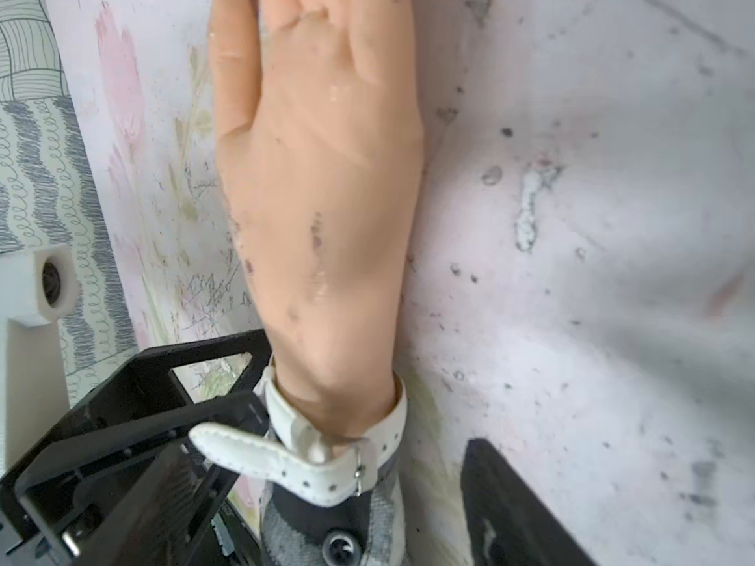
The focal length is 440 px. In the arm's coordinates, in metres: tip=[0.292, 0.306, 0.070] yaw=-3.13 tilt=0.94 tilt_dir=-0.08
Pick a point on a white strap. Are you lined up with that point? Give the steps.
White strap: pixel (294, 460)
Going straight down, the gripper lands at: (492, 353)
Error right in the image ≈ -0.030 m
Error up in the image ≈ -0.035 m
Image right, in the arm's axes = (cos(yaw), sin(yaw)) = (cos(-3.13), sin(-3.13)) = (-1.000, -0.012)
Image up, in the arm's axes = (-sin(yaw), cos(yaw)) = (0.012, -1.000)
Move = error right · image right + error up · image up = -0.030 · (-1.000, -0.012) + (-0.035) · (0.012, -1.000) = (0.030, 0.035) m
New position = tip + move = (0.292, 0.306) + (0.030, 0.035) = (0.322, 0.341) m
Length of the move = √(0.030² + 0.035²) = 0.046 m
Lined up (within 0.02 m)? 0.046 ≥ 0.02, so no
